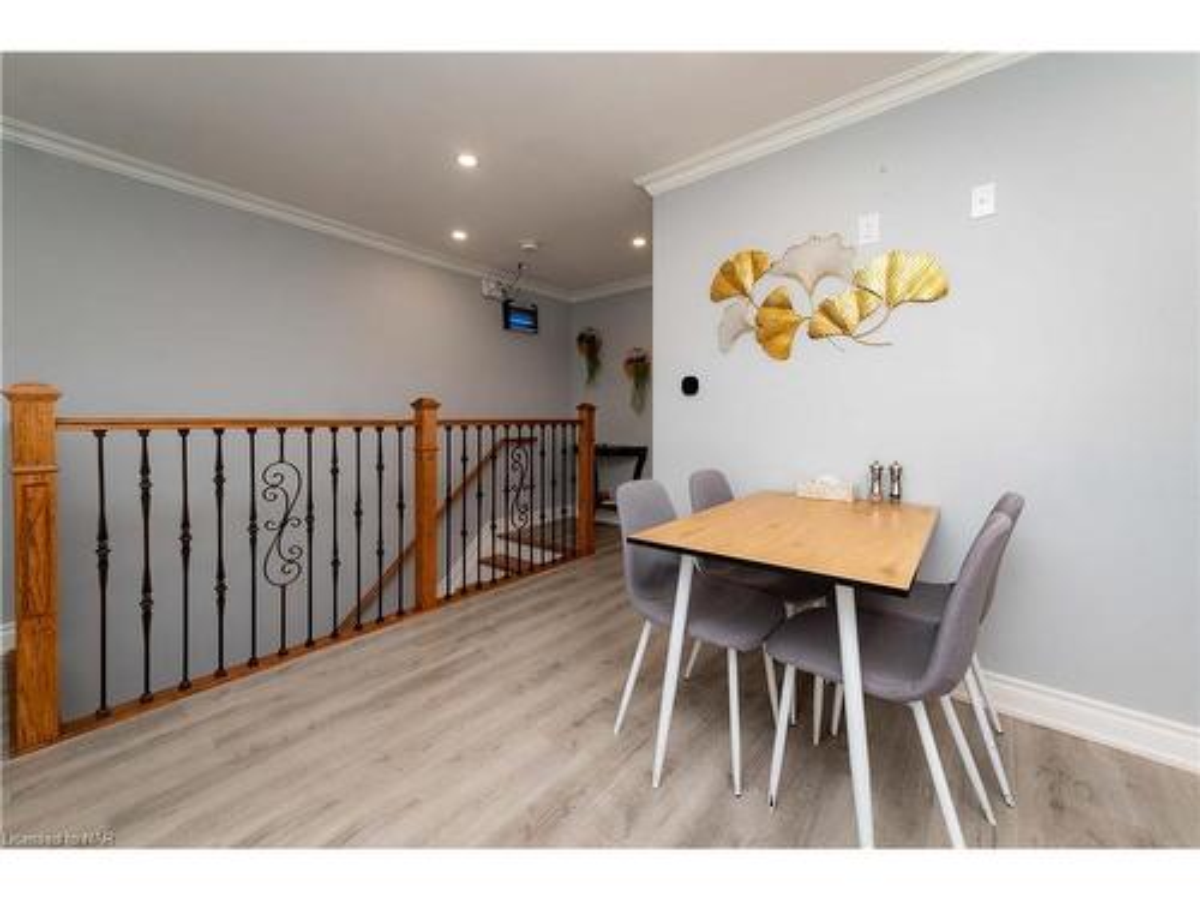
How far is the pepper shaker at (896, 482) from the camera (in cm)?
211.7
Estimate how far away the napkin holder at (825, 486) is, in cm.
222.1
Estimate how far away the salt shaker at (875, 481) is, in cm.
216.6
